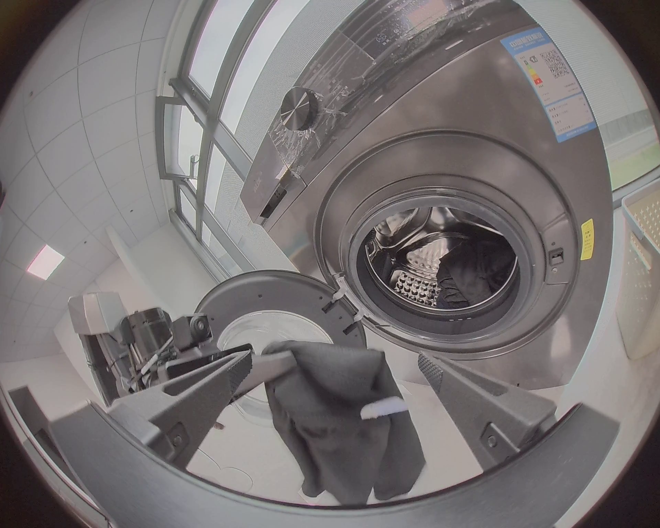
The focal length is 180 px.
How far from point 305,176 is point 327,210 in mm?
67

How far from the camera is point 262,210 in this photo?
364mm

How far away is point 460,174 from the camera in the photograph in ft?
0.525

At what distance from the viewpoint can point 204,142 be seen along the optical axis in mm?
1346

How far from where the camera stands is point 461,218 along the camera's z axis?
0.412 metres

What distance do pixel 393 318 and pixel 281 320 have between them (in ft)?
0.819

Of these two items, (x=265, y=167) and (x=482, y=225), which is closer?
(x=265, y=167)

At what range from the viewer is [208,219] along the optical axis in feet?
7.537

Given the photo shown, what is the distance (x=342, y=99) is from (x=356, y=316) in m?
0.402

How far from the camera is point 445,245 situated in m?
0.490

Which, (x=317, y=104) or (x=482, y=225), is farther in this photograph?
(x=482, y=225)

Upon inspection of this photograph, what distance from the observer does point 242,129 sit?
1.157 metres

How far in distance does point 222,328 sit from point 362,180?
15.90 inches

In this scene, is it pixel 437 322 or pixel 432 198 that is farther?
pixel 437 322

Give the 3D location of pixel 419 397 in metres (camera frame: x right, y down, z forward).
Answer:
(0.310, 0.470, 0.491)

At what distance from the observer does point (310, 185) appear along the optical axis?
0.887 ft

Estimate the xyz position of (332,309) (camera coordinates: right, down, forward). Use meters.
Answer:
(0.005, 0.102, 0.384)

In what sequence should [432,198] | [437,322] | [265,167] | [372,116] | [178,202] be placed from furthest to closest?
[178,202] → [437,322] → [265,167] → [432,198] → [372,116]

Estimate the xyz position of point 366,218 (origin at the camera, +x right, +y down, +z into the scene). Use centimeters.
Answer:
(5.4, -6.8, 25.9)

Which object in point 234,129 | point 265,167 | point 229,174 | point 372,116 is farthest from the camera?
point 229,174

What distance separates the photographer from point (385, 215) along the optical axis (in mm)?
240

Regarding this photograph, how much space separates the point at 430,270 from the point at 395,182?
1.459 feet

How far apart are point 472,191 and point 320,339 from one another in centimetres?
38.3
